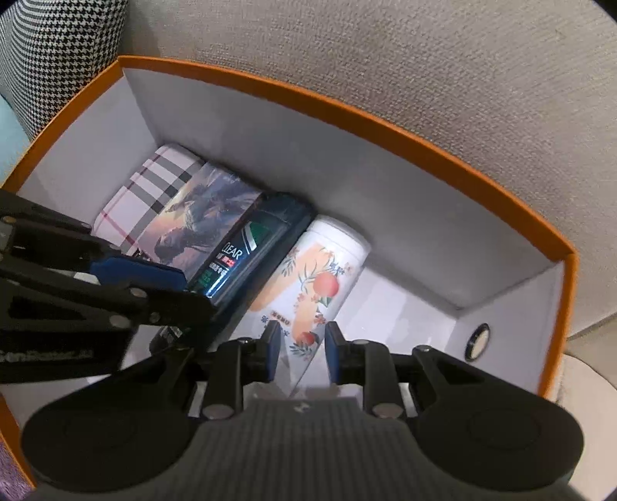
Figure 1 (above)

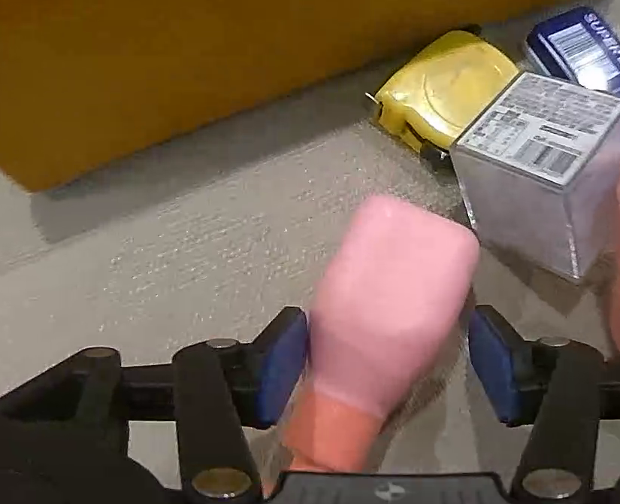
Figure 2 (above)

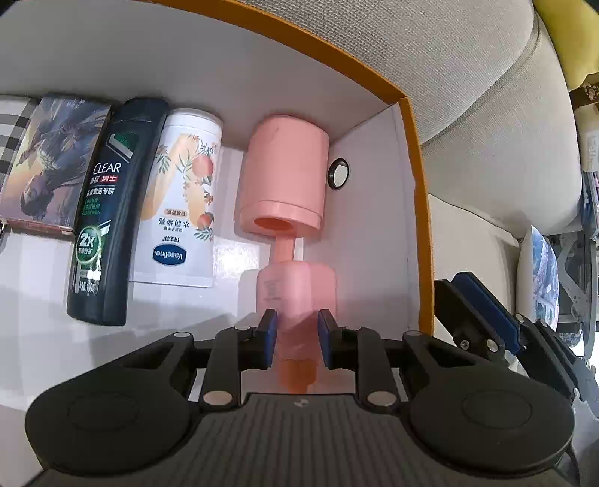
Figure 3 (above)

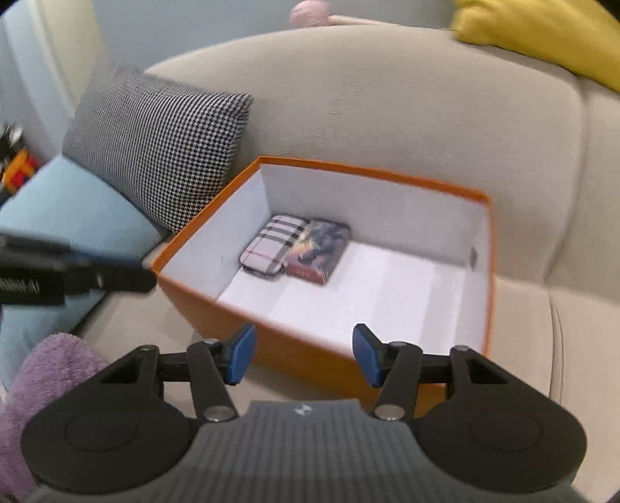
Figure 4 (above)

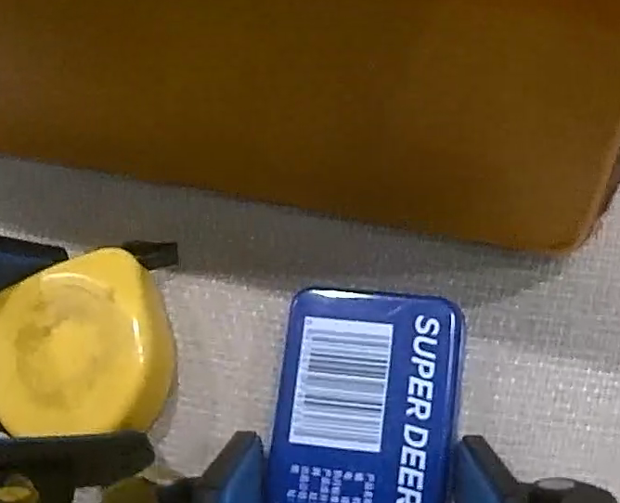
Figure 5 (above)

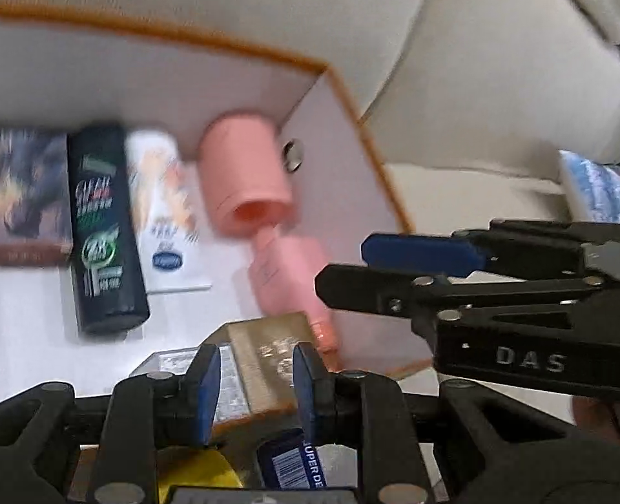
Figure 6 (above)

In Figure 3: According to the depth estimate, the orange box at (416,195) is 139 mm from the camera.
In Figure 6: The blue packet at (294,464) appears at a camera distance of 271 mm.
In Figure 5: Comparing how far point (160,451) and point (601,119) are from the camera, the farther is point (160,451).
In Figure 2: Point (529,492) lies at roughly 59 mm from the camera.
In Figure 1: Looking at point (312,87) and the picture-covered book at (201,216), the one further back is the picture-covered book at (201,216).
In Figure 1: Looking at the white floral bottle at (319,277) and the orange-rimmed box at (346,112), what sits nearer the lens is the orange-rimmed box.
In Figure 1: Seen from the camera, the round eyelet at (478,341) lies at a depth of 131 mm.
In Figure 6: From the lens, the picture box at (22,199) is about 236 mm away.
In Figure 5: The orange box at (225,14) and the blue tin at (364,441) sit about 79 mm from each other.
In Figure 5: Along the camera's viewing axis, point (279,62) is 119 mm out.
